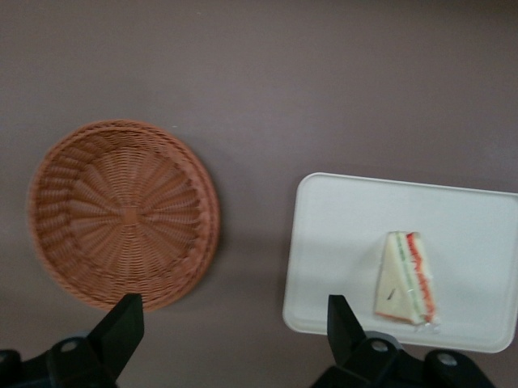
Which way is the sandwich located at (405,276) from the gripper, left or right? Easy: right.
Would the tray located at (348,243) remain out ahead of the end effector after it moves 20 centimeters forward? yes
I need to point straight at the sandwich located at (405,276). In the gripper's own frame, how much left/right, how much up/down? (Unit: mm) It's 224 millimeters right and 111 millimeters down.
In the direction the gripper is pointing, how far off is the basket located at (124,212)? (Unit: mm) Still 348 millimeters.
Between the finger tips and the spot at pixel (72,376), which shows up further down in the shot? In the shot, the spot at pixel (72,376) appears further down.
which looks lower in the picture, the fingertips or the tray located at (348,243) In the picture, the fingertips appear lower than the tray located at (348,243).
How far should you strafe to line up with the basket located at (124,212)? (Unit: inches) 8.2 inches left, roughly.
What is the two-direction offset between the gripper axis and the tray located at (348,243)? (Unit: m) Go 0.157 meters right and 0.079 meters down.
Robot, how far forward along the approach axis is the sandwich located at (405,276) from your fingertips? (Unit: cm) About 27.8 centimeters.
